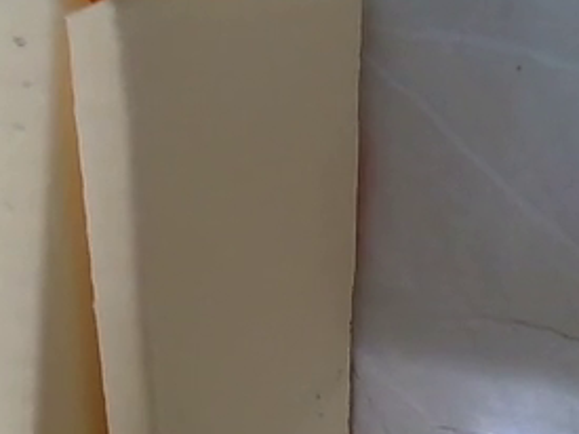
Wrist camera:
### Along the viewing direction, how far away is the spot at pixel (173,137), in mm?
About 77 mm from the camera.

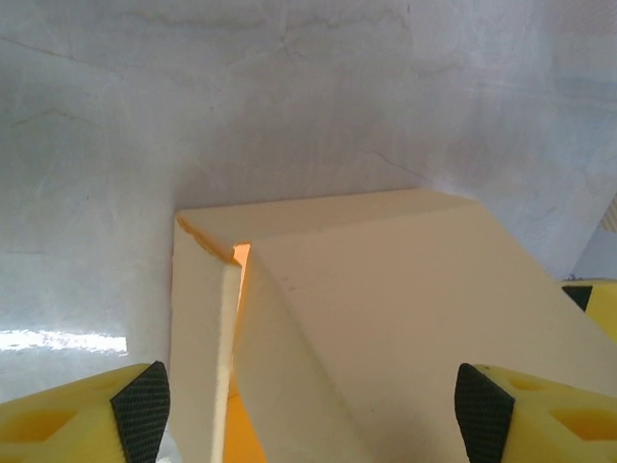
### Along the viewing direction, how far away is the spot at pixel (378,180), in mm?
About 210 mm from the camera.

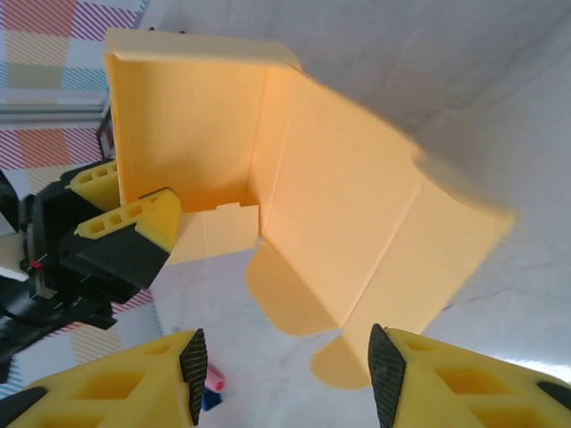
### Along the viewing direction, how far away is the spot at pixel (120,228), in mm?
About 211 mm from the camera.

